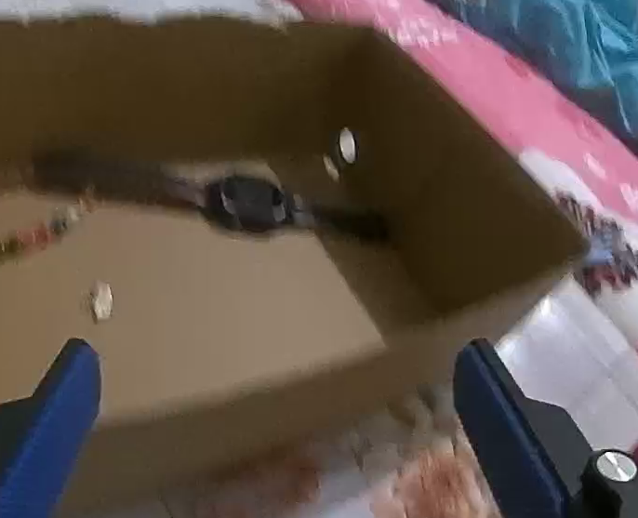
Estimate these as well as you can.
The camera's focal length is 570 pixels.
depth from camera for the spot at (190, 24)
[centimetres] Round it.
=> 30
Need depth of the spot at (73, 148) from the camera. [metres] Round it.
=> 0.32
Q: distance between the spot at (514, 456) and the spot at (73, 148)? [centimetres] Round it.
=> 31
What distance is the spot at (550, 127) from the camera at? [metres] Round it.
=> 0.58
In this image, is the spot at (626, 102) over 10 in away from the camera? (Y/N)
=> Y
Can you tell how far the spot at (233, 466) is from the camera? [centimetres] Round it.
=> 25
